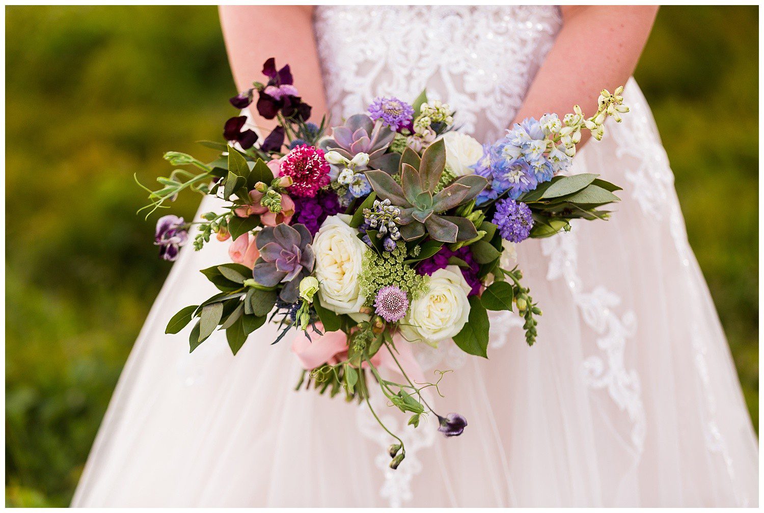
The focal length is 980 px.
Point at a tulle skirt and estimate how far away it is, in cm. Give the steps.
Location: (522, 402)
Edge pixels: (91, 453), (724, 343)
Apparent span = √((724 − 91)² + (453 − 343)²) = 642 px
Real span ≈ 77.3 cm
Distance from the camera = focal length × real span ÷ apparent span = 980 × 77.3 ÷ 642 = 118.0 cm
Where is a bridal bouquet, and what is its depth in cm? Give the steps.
Location: (374, 235)
Edge pixels: (163, 258), (614, 200)
Apparent span = √((614 − 163)² + (258 − 200)²) = 455 px
Real span ≈ 43.7 cm
Distance from the camera = focal length × real span ÷ apparent span = 980 × 43.7 ÷ 455 = 94.1 cm
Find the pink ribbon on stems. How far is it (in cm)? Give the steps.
Location: (339, 347)
Edge pixels: (292, 344), (418, 364)
Apparent span = √((418 − 292)² + (364 − 344)²) = 128 px
Real span ≈ 13.4 cm
Distance from the camera = focal length × real span ÷ apparent span = 980 × 13.4 ÷ 128 = 102.6 cm
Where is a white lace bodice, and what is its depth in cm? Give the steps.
Location: (435, 58)
Edge pixels: (319, 53), (543, 58)
Apparent span = √((543 − 319)² + (58 − 53)²) = 224 px
Real span ≈ 26.0 cm
Distance from the camera = focal length × real span ÷ apparent span = 980 × 26.0 ÷ 224 = 113.8 cm
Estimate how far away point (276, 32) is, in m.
1.124
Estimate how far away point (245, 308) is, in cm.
92.5
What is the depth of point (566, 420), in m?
1.147
